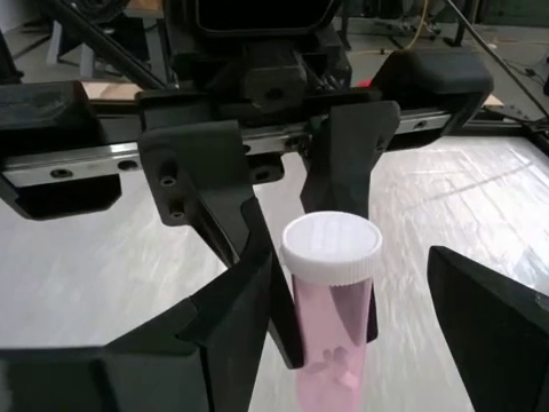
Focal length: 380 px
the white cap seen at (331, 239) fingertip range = 1.9 centimetres.
